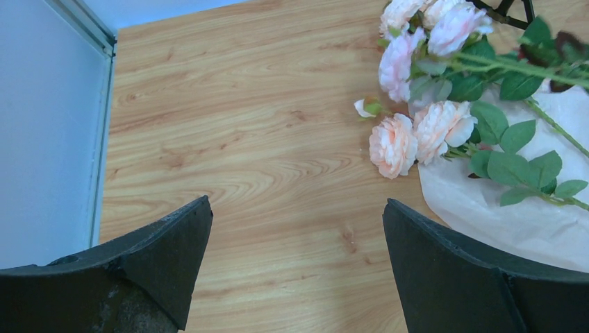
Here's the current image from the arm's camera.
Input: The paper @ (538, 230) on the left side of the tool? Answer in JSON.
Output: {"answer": false}
